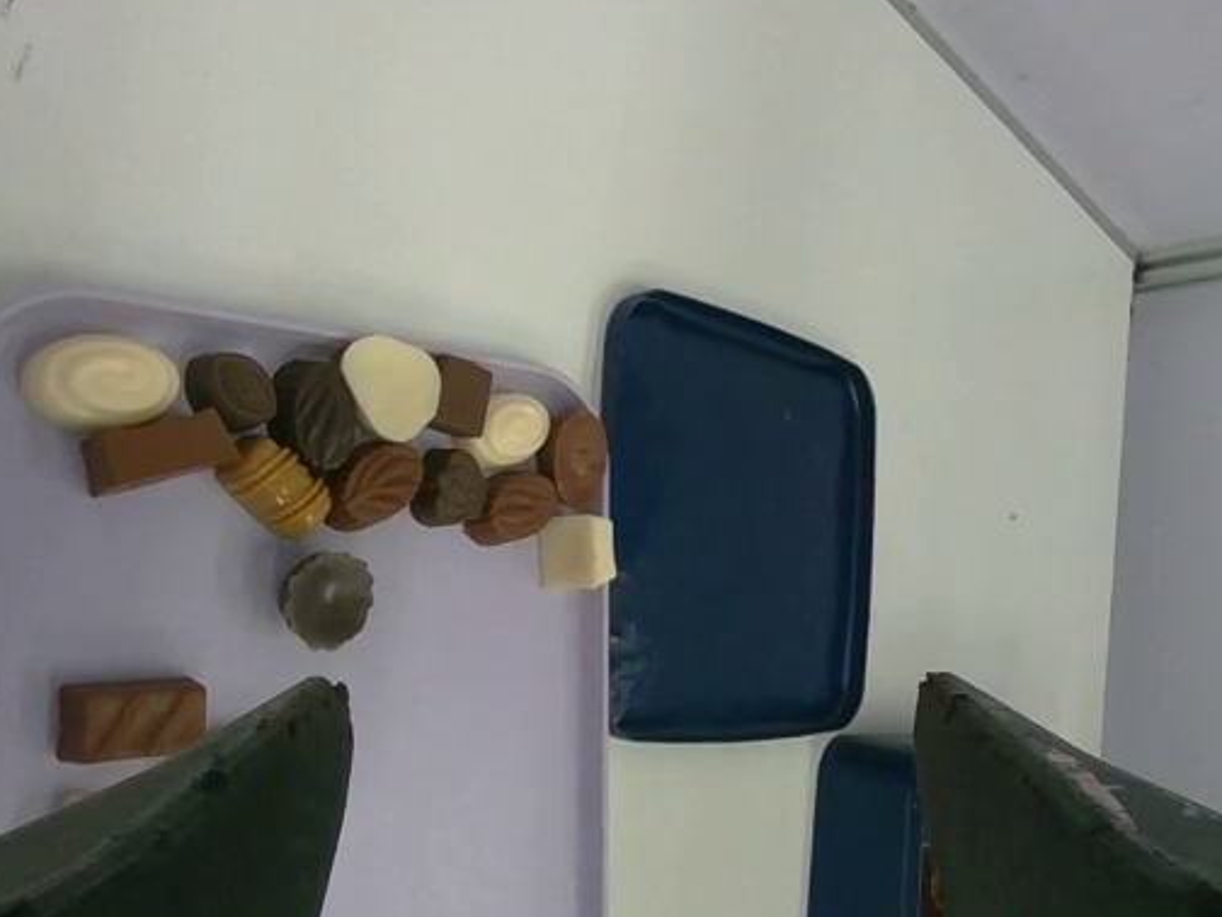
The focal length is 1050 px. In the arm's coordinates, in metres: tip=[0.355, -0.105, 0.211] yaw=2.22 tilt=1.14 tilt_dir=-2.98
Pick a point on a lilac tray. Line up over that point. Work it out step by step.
Lilac tray: pixel (100, 590)
Going straight down, the gripper lands at: (133, 654)
Gap right in the picture ≈ -0.009 m
Gap up in the picture ≈ 0.018 m
Picture right, in the arm's axes = (cos(yaw), sin(yaw)) = (cos(2.22), sin(2.22)) = (-0.605, 0.797)
Picture up, in the arm's axes = (-sin(yaw), cos(yaw)) = (-0.797, -0.605)
Move = gap right * picture right + gap up * picture up = -0.009 * (-0.605, 0.797) + 0.018 * (-0.797, -0.605) = (-0.009, -0.018) m
Target = tip + move = (0.355, -0.105) + (-0.009, -0.018) = (0.346, -0.123) m
Distance to move = sqrt((-0.009)^2 + (-0.018)^2) = 0.02012 m
Lined up to begin with (within 0.02 m)? 0.02012 >= 0.02, so no
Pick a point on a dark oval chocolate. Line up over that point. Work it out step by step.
Dark oval chocolate: pixel (229, 386)
Going straight down, the gripper lands at: (133, 654)
Gap right in the picture ≈ 0.019 m
Gap up in the picture ≈ 0.075 m
Picture right, in the arm's axes = (cos(yaw), sin(yaw)) = (cos(2.22), sin(2.22)) = (-0.605, 0.797)
Picture up, in the arm's axes = (-sin(yaw), cos(yaw)) = (-0.797, -0.605)
Move = gap right * picture right + gap up * picture up = 0.019 * (-0.605, 0.797) + 0.075 * (-0.797, -0.605) = (-0.071, -0.030) m
Target = tip + move = (0.355, -0.105) + (-0.071, -0.030) = (0.284, -0.135) m
Distance to move = sqrt((-0.071)^2 + (-0.030)^2) = 0.077 m
Lined up to begin with (within 0.02 m)? 0.077 >= 0.02, so no
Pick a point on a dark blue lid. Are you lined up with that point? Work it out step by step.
Dark blue lid: pixel (735, 403)
Going straight down, the gripper lands at: (133, 654)
Gap right in the picture ≈ 0.258 m
Gap up in the picture ≈ 0.104 m
Picture right, in the arm's axes = (cos(yaw), sin(yaw)) = (cos(2.22), sin(2.22)) = (-0.605, 0.797)
Picture up, in the arm's axes = (-sin(yaw), cos(yaw)) = (-0.797, -0.605)
Move = gap right * picture right + gap up * picture up = 0.258 * (-0.605, 0.797) + 0.104 * (-0.797, -0.605) = (-0.239, 0.143) m
Target = tip + move = (0.355, -0.105) + (-0.239, 0.143) = (0.116, 0.038) m
Distance to move = sqrt((-0.239)^2 + 0.143^2) = 0.279 m
Lined up (within 0.02 m)? 0.279 >= 0.02, so no
